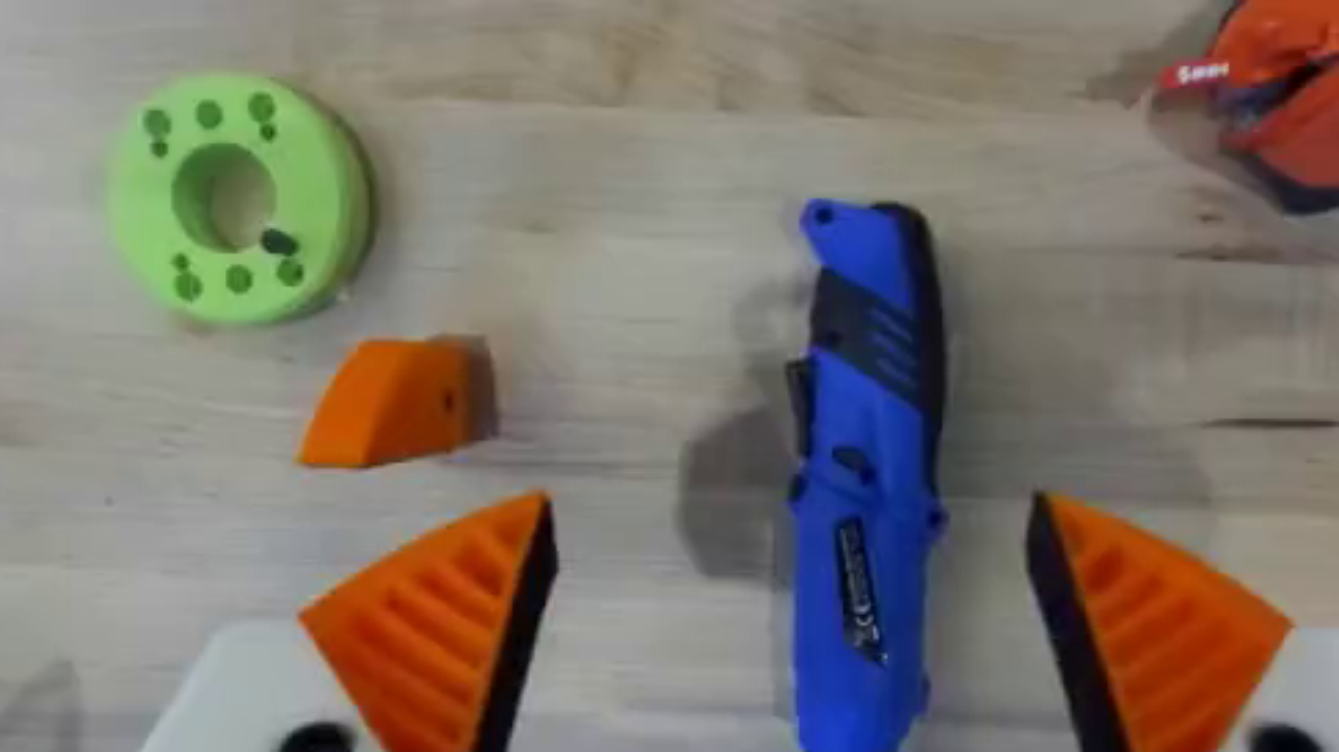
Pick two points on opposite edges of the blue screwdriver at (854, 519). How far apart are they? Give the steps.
Real size ≈ 5.2 cm
Endpoints: (794, 519), (943, 519)
Apparent size = 943 - 794 = 149 px
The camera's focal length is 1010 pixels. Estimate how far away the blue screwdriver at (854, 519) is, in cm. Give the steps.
Distance from the camera = focal length × real size / apparent size = 1010 × 5.2 / 149 = 35.2 cm
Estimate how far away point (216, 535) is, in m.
0.390
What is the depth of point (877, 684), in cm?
34.2
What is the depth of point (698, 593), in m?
0.386
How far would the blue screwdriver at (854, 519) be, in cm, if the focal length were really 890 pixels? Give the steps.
Distance from the camera = focal length × real size / apparent size = 890 × 5.2 / 149 = 31.1 cm
